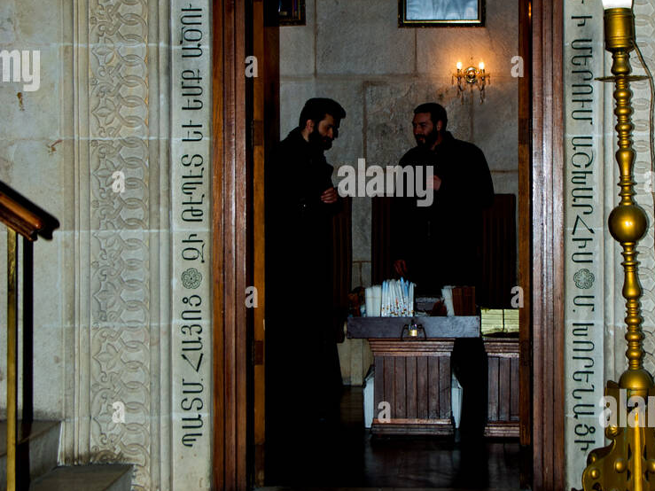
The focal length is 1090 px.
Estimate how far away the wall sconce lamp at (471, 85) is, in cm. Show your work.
Edges: (480, 61), (480, 102)
True span ≈ 31.5 cm
Span in pixels = 102 − 61 = 41 px
Depth = focal length × true span ÷ span in pixels = 1090 × 31.5 ÷ 41 = 837.4 cm
